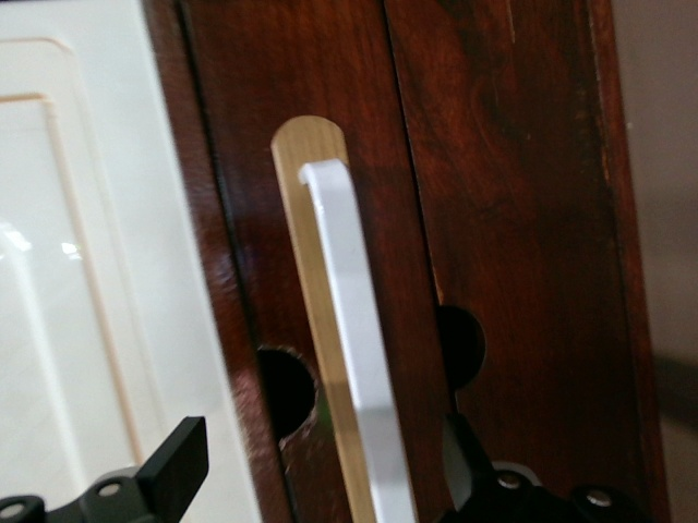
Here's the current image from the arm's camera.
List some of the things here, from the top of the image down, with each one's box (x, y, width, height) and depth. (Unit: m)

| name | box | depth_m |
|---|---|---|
| dark wooden cabinet | [146, 0, 523, 523] | 0.182 |
| white panel door | [0, 0, 260, 523] | 0.164 |
| white door handle | [300, 159, 117, 364] | 0.146 |

